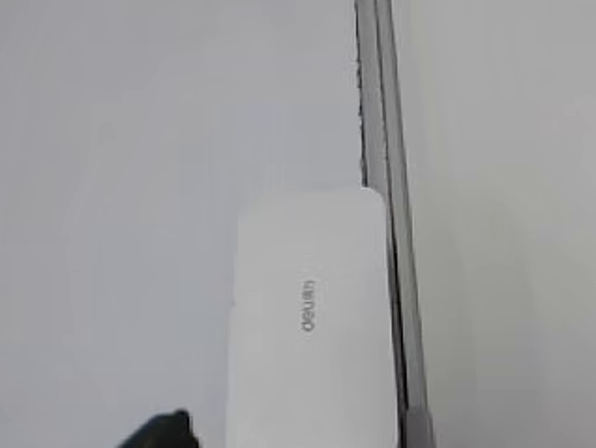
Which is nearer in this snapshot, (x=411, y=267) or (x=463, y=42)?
(x=411, y=267)

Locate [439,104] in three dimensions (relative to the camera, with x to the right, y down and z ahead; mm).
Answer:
(68, -58, 445)

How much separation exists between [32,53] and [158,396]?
8.80 inches

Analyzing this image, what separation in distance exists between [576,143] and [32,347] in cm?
25.1

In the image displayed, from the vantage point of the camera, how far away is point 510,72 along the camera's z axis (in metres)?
0.452

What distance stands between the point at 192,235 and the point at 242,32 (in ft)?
0.432

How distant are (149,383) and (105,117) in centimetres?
15.4

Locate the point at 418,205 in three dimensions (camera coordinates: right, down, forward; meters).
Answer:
(0.054, -0.009, 0.408)

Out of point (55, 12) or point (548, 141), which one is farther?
point (55, 12)

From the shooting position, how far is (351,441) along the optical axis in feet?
0.996

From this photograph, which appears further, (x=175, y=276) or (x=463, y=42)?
(x=463, y=42)

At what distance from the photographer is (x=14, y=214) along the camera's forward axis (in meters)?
0.434

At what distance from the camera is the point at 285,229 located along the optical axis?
1.208ft

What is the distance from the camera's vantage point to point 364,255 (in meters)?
0.353

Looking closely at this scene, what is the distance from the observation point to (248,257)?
0.363 metres

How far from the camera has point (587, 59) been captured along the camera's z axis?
449 mm

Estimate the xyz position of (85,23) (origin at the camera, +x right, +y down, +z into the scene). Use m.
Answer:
(-0.110, -0.105, 0.513)

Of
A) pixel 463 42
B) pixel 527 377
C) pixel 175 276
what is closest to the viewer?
pixel 527 377

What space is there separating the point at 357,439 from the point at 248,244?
0.321 ft

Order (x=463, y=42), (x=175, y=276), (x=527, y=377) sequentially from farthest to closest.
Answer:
1. (x=463, y=42)
2. (x=175, y=276)
3. (x=527, y=377)

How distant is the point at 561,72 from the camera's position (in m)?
0.446

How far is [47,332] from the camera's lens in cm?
39.0

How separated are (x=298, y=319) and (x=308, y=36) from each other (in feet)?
0.632
